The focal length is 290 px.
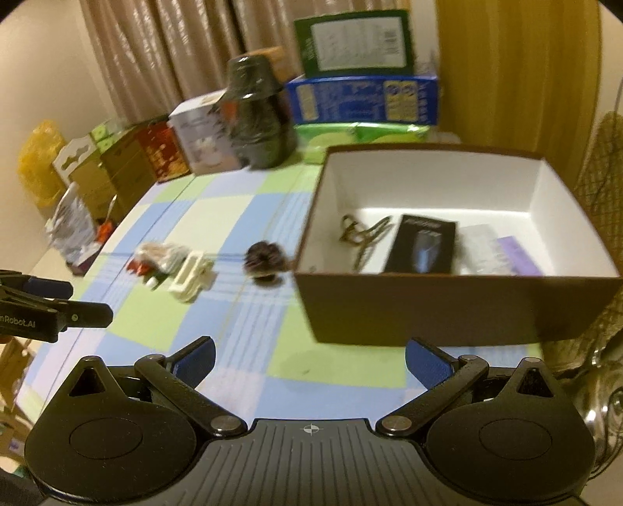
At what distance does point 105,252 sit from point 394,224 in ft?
1.975

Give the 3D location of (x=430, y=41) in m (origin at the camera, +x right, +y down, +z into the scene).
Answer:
(0.282, -0.531, 0.481)

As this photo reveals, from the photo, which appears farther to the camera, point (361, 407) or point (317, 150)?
point (317, 150)

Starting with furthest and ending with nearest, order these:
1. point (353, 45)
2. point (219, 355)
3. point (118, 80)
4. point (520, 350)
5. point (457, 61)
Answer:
point (118, 80), point (457, 61), point (353, 45), point (219, 355), point (520, 350)

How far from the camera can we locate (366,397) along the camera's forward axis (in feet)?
0.867

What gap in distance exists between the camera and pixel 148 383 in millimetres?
71

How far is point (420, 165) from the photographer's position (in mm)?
380

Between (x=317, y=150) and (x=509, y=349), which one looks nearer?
(x=509, y=349)

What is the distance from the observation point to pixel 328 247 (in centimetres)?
35.8

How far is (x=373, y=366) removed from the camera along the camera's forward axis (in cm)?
28.6

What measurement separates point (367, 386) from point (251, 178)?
1.619 ft

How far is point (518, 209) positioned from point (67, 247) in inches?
60.12

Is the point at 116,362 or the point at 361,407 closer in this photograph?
the point at 361,407

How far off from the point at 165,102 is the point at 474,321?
73.75 inches

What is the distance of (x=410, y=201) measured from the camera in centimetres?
42.9

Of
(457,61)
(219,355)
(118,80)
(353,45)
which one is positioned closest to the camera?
(219,355)

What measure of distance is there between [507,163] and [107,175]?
1396 millimetres

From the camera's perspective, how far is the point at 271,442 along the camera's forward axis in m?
0.051

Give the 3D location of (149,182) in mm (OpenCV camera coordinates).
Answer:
(-859, -467, 1343)

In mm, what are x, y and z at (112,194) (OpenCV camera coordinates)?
(-906, -345, 1087)

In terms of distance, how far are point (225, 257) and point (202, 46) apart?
57.43 inches

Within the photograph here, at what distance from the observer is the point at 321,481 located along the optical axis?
41mm

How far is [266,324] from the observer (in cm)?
34.9
